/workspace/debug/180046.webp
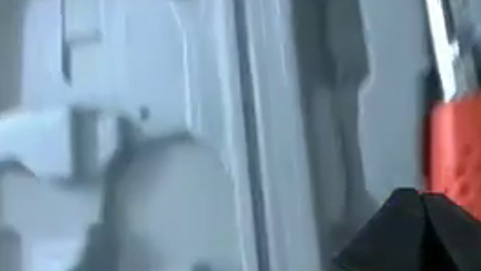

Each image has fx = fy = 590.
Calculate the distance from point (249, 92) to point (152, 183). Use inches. It's about 1.9 inches.
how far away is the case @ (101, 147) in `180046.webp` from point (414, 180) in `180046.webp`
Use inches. It's about 3.9 inches.
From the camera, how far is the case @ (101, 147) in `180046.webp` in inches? It's 7.7 inches away.
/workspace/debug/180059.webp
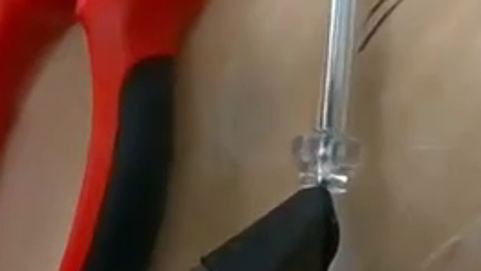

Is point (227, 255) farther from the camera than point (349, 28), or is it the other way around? Point (349, 28), it's more distant.
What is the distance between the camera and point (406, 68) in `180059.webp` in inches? Roughly 4.3 inches from the viewpoint.
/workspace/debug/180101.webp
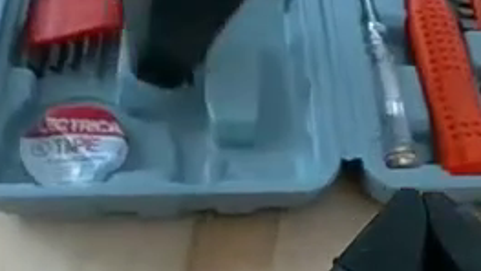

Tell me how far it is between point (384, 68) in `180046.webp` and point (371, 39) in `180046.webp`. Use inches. I get 0.3 inches.
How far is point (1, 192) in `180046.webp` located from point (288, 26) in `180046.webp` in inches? I'd say 4.6 inches.
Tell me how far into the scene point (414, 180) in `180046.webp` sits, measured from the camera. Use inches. I'd estimate 5.6 inches.
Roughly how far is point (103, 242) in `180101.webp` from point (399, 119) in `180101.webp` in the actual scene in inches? Best guess: 4.4 inches.
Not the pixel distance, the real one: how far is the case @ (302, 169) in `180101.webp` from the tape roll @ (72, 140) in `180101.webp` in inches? Somewhere around 3.1 inches.
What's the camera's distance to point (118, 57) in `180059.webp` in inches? Maybe 4.4 inches.
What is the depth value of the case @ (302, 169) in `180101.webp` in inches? Roughly 8.5 inches.
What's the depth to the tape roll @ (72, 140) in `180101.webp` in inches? The camera is 8.6 inches from the tape roll @ (72, 140) in `180101.webp`.
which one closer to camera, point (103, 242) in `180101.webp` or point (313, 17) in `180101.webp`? Looks like point (103, 242) in `180101.webp`.
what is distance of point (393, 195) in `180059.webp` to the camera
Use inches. It's 4.4 inches away.
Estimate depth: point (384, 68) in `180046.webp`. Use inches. About 5.8 inches from the camera.
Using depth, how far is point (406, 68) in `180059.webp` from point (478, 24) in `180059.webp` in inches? That's roughly 0.6 inches.
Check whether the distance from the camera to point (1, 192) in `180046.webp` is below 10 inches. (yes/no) yes
